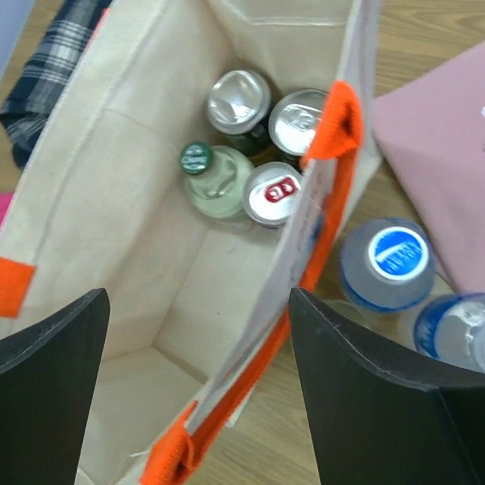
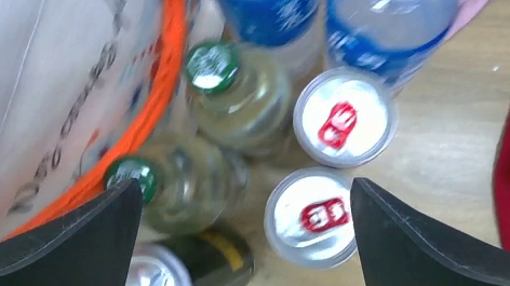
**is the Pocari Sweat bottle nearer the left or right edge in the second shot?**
Right

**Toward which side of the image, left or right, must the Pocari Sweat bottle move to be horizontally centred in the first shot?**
Left

